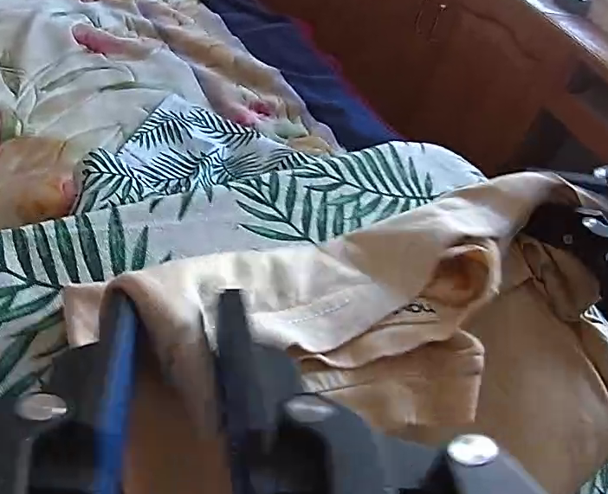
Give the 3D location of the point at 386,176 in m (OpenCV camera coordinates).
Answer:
(0.055, -0.045, 0.346)

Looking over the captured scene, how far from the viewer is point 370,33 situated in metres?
1.488

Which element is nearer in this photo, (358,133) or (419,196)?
(419,196)

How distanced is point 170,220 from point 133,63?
61.8cm

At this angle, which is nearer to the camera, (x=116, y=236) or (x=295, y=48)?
(x=116, y=236)

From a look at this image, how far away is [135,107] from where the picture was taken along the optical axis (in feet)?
2.277

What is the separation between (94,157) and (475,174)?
42.3cm

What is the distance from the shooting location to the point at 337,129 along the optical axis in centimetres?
85.1

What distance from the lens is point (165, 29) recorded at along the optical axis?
2.856 feet

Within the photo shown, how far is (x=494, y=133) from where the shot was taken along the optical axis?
132.8cm

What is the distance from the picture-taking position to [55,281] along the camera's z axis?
0.677ft

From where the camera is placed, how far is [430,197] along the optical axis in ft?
1.157

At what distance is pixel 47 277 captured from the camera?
206mm

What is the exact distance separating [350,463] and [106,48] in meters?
0.846

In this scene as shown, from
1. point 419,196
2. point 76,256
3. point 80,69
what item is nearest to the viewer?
point 76,256

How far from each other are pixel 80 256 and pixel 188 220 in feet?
0.190

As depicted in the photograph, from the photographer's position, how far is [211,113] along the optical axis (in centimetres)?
74.4

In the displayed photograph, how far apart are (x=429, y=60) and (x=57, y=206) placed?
115.5cm

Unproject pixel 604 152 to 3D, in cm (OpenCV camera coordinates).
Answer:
(72.7, -19.1, 112.0)

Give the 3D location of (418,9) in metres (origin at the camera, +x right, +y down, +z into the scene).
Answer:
(0.342, -0.630, 1.355)

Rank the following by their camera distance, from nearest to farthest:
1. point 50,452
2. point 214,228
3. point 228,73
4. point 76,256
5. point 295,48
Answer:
1. point 50,452
2. point 76,256
3. point 214,228
4. point 228,73
5. point 295,48

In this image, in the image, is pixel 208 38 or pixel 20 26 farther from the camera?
pixel 208 38

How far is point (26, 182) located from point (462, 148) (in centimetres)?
117.0
